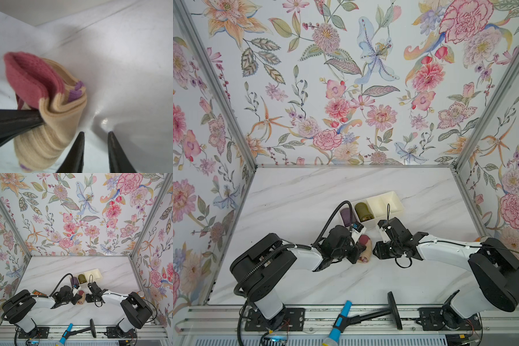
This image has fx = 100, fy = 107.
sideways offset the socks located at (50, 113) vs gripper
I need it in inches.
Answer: The lateral shift required before the jaws line up with the socks located at (50, 113) is 1 inch left.
